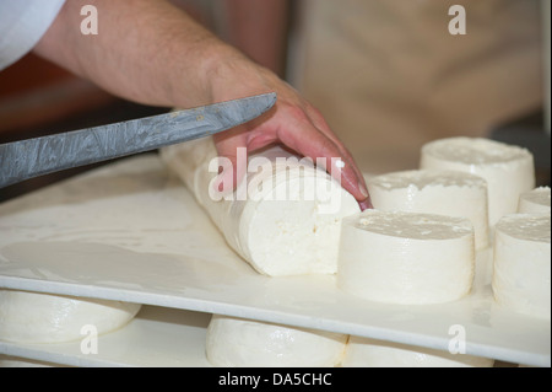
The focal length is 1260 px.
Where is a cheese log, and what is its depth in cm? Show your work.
Position in the image: (271, 209)
Opposite edges: (163, 150), (337, 243)
Span in pixels = √((337 - 163)² + (243 - 150)²) = 197 px
Real span ≈ 17.0 cm
Distance = focal length × real span / span in pixels = 1260 × 17.0 / 197 = 108.7 cm
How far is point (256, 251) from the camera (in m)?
1.071
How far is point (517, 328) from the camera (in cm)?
96.2
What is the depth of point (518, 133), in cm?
138.5
